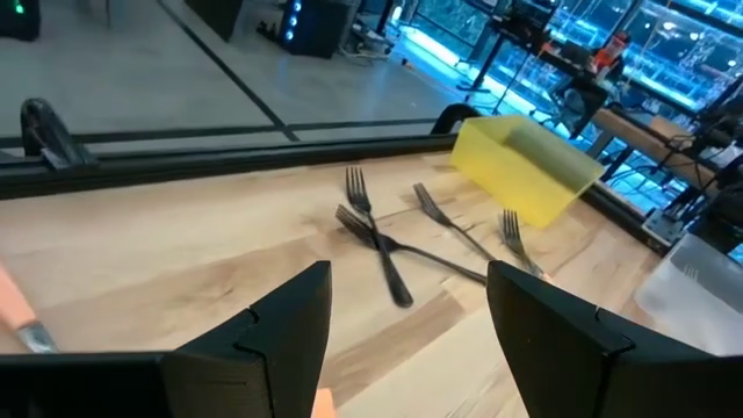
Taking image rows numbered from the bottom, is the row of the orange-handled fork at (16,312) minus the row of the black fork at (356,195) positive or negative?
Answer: negative
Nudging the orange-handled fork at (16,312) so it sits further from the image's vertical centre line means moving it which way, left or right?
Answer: left
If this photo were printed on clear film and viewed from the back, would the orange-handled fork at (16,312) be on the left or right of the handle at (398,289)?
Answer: right
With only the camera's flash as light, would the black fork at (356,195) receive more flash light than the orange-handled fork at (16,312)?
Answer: no
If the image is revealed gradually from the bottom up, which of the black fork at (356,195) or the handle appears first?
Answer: the handle
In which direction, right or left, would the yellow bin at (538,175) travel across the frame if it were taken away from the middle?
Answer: right
